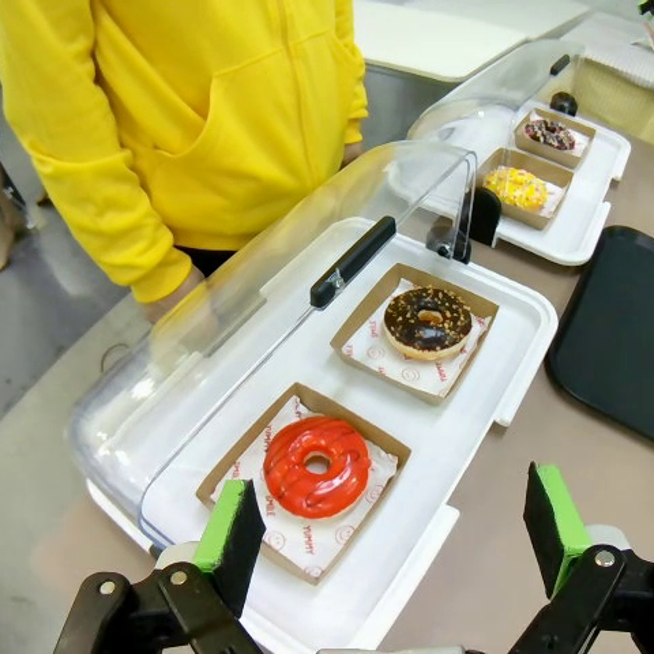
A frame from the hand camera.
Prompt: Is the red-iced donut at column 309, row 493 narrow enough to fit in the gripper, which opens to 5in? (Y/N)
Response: Y.

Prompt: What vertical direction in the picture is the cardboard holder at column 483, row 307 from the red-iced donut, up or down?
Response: Up.

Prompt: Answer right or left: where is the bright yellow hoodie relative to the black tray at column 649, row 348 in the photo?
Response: Left.

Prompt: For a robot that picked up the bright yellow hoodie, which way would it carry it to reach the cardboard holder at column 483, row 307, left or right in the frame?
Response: Right.

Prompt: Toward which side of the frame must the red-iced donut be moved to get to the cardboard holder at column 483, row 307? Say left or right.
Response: Right.

